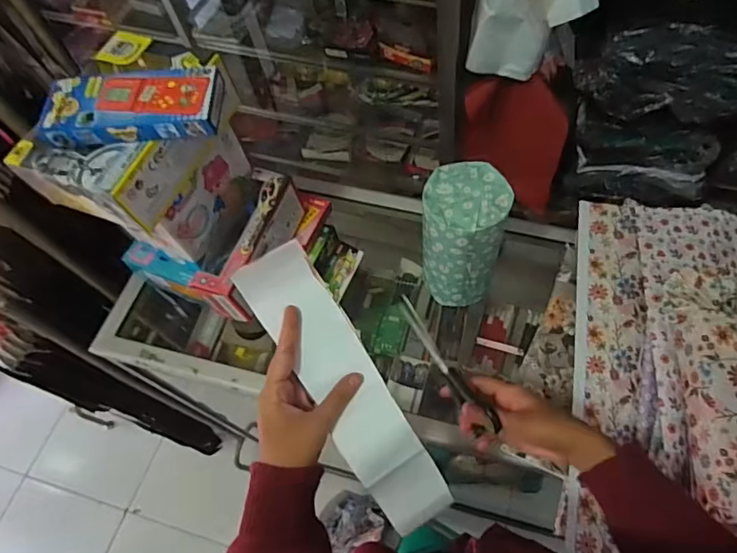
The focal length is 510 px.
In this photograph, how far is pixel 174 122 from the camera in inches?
21.19

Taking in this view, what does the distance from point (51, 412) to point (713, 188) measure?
90.31 inches

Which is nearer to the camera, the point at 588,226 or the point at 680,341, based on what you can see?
the point at 680,341

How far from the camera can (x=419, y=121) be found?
5.727ft

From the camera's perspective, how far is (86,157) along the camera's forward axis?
56.2cm

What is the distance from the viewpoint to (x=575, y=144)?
53.19 inches

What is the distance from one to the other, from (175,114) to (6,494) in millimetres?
1791

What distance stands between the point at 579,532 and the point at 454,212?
15.96 inches

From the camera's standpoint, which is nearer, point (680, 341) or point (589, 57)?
point (680, 341)

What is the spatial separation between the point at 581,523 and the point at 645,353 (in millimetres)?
245

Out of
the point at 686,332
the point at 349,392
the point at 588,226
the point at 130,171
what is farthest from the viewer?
the point at 588,226

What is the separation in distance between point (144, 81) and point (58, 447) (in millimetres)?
1770

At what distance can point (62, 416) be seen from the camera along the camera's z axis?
1902 mm

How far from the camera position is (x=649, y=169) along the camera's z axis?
4.300ft

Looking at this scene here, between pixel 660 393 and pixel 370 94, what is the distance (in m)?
1.264

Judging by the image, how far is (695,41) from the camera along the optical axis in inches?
38.83

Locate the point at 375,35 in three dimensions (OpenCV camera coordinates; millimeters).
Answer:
(23, -611, 1324)

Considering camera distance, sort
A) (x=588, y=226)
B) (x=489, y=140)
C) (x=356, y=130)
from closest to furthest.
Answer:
(x=588, y=226) → (x=489, y=140) → (x=356, y=130)

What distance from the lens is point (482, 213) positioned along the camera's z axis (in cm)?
59.5

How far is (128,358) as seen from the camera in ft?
2.654

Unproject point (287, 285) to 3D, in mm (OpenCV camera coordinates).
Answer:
(-67, 8, 443)

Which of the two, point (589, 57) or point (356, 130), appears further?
point (356, 130)

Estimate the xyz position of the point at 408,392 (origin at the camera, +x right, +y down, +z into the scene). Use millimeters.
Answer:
(73, 206, 895)
